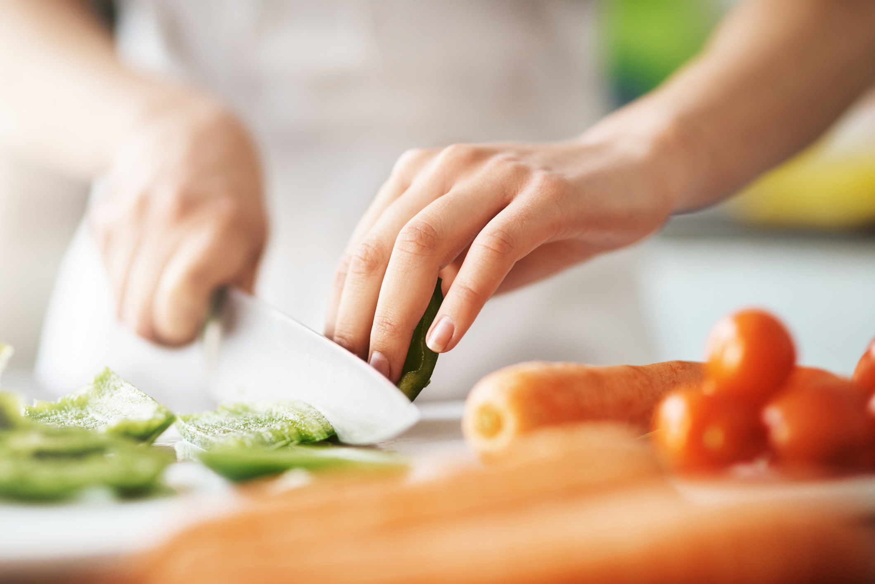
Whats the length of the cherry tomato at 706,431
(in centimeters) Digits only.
3.7
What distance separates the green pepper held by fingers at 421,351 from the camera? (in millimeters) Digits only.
459
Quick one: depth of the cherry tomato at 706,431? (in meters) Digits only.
0.348
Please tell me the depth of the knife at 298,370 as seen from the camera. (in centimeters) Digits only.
47.2
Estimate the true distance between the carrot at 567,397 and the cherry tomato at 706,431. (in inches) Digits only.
2.3
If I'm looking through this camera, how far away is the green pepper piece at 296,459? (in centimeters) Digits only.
36.3
